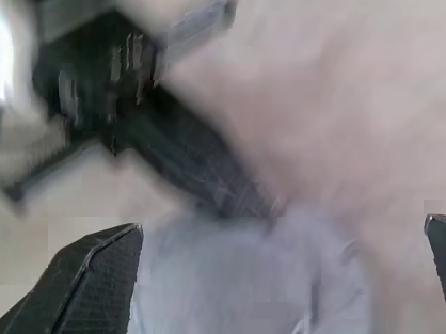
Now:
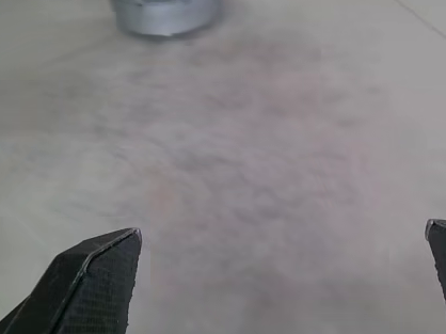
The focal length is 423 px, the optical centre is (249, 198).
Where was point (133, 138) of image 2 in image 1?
hidden
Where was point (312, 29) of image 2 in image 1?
[393, 7]
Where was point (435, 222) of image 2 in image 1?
on the gripper
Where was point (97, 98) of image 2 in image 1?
hidden
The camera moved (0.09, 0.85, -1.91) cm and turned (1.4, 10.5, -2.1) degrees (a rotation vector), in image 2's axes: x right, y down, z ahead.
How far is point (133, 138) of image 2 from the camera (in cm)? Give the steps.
Match in image 1: hidden, so can't triangulate
Depth by eye ≈ 25.0 cm
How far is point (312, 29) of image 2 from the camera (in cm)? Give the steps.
Match in image 1: (393, 7)
Lens distortion: small
Corrected for the turn = (393, 7) rotated by (-1.4, -10.5, 2.1) degrees = (316, 31)
Shift in x = 316 − 312 = 4 px, too small to triangulate
Depth by eye ≈ 32.0 cm
